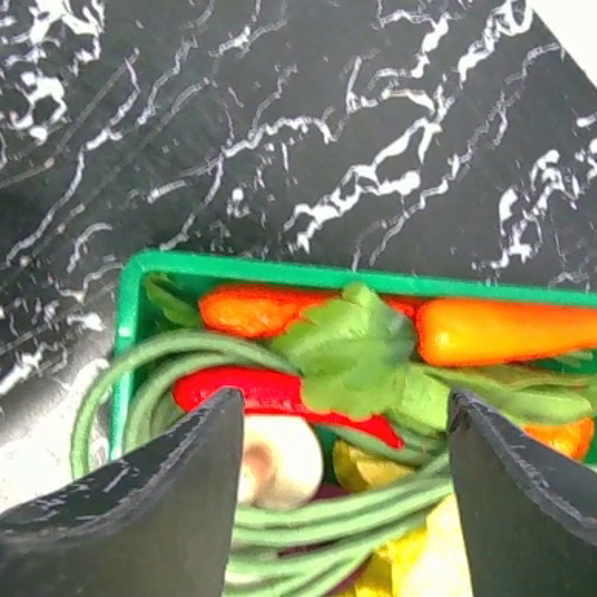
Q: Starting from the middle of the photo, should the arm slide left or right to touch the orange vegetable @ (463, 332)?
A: right
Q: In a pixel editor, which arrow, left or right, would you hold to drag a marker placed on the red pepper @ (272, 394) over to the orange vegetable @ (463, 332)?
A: right
